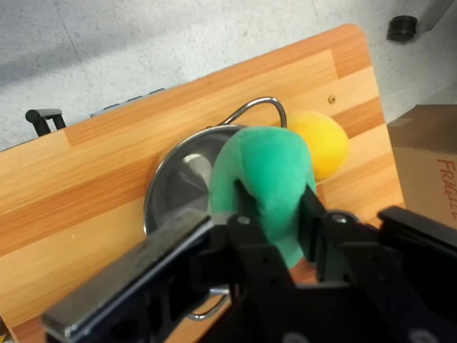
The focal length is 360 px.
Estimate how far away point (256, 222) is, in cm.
13.5
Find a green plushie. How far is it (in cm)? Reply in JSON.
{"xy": [263, 157], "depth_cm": 16.4}
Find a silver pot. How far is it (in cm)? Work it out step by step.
Location: (177, 191)
Endpoints: (144, 230), (265, 97)
Size in pixels = sqrt((265 - 144)**2 + (230 - 97)**2) = 180 px
True size ~ 14.1 cm
Distance from the camera = focal length * true size / size in pixels = 360 * 14.1 / 180 = 28.2 cm
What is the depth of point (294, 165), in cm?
16.2
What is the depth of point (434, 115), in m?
0.917
